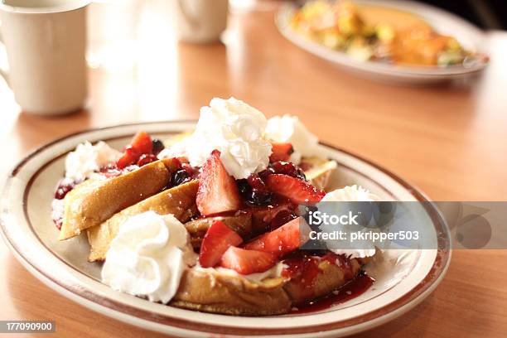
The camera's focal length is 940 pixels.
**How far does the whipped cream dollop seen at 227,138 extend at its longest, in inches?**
2.7

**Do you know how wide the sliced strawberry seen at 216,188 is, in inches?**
0.9

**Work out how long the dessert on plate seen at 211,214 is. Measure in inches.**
7.6

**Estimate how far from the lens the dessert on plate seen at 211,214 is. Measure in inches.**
21.7

